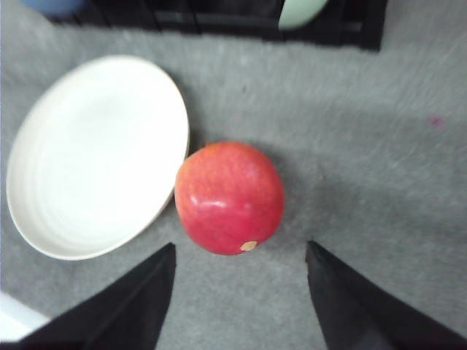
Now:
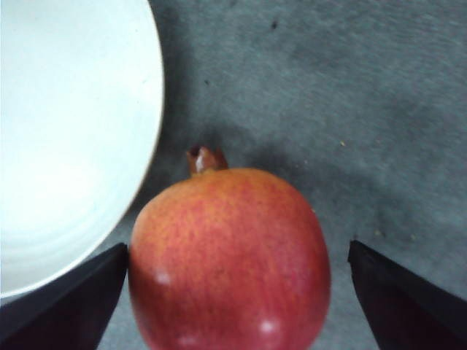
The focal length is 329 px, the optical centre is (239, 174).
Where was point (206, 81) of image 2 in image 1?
[212, 122]
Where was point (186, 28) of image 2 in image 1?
[200, 101]
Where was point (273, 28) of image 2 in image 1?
[243, 90]
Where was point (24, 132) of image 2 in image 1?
[120, 171]
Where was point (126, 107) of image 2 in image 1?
[172, 142]
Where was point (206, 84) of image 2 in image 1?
[213, 124]
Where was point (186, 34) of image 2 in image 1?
[200, 104]
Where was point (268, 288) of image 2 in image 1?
[235, 171]
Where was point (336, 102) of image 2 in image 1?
[282, 116]
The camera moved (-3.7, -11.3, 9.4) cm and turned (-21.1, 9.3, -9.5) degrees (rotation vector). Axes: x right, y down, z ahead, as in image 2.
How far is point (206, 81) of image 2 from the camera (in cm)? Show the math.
Same point in image 1: (212, 122)
Lens distortion: small
Corrected for the turn = (212, 122) rotated by (21.1, -9.3, 9.5) degrees = (171, -29)
Disparity in y = -29 − 81 = -110 px
Pixels from centre = -29 − 174 = -203 px
Depth = (focal length × move down − pixels from centre × move ahead) / disparity = (329 × (-11.3) − (-203) × 9.4) / (-110) = (-3717.7 − (-1908.2)) / (-110) = -1809.5 / (-110) = 16.4 cm
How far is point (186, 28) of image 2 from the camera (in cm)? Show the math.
Same point in image 1: (200, 101)
Lens distortion: small
Corrected for the turn = (200, 101) rotated by (21.1, -9.3, 9.5) degrees = (159, -62)
Disparity in y = -62 − 28 = -90 px
Pixels from centre = -62 − 174 = -236 px
Depth = (focal length × move down − pixels from centre × move ahead) / disparity = (329 × (-11.3) − (-236) × 9.4) / (-90) = (-3717.7 − (-2218.4)) / (-90) = -1499.3 / (-90) = 16.7 cm
